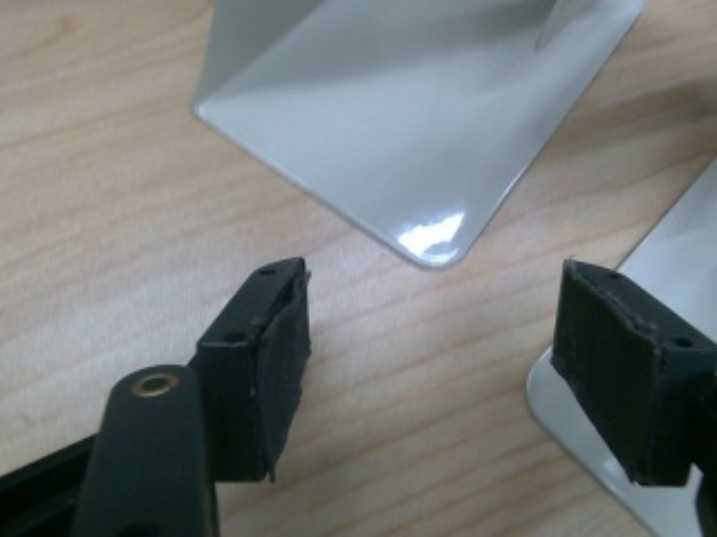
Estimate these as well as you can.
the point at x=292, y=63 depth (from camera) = 14.8 centimetres.
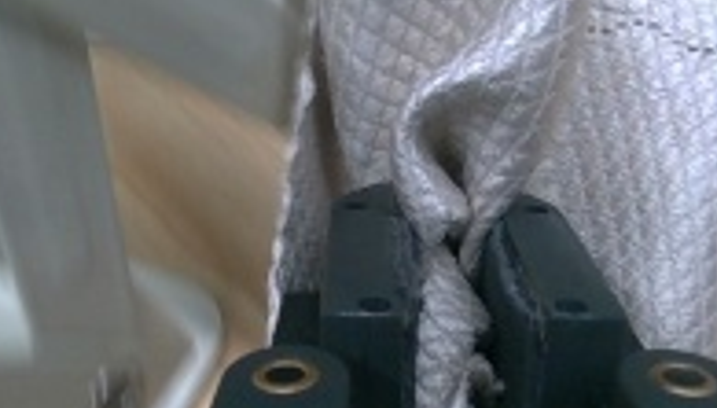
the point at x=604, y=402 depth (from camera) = 7.7 centimetres.
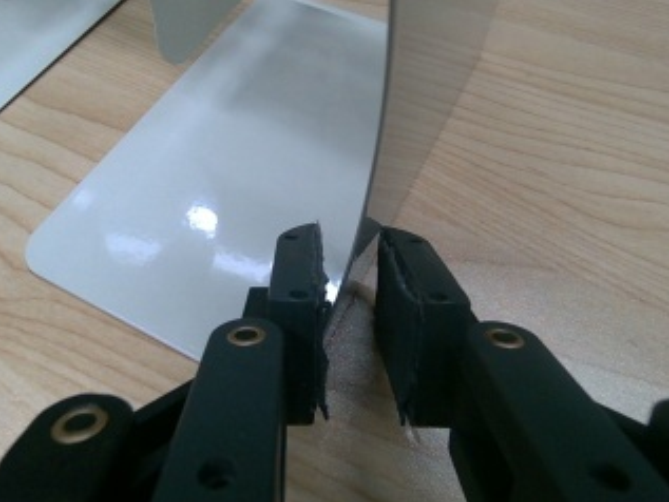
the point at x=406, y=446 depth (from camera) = 9.8 centimetres.
